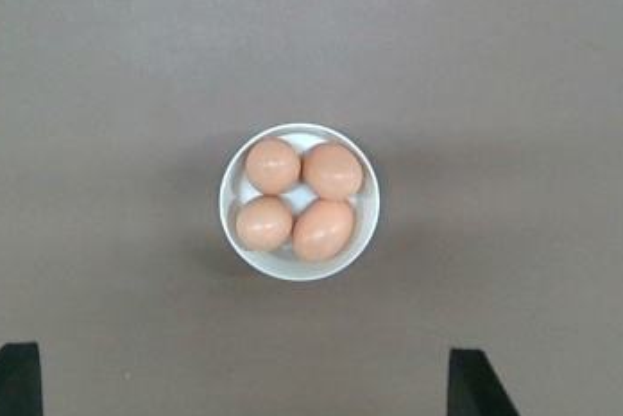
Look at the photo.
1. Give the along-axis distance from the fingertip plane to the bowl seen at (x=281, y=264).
356 millimeters
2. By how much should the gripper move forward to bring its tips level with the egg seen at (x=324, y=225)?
347 millimeters
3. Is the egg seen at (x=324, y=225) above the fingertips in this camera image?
yes
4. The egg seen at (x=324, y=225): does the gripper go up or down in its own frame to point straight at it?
down
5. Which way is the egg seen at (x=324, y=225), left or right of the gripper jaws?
right
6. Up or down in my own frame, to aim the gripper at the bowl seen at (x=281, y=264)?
down
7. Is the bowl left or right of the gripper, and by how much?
right by 3 millimeters
